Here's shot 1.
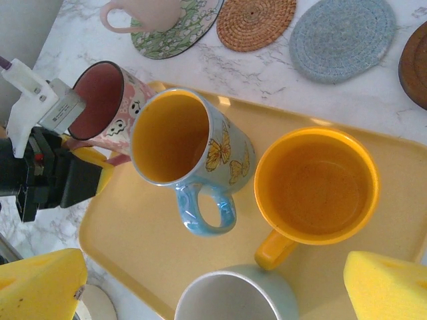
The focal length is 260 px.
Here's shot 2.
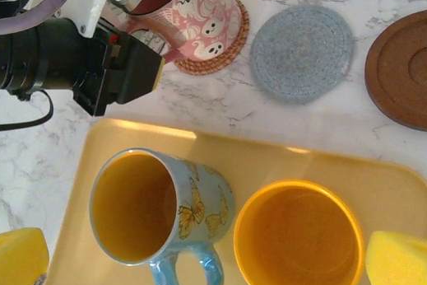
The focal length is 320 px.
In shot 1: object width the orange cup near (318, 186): 3.1 inches.
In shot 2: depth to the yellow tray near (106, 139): 16.5 inches.
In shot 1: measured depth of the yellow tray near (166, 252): 12.8 inches.
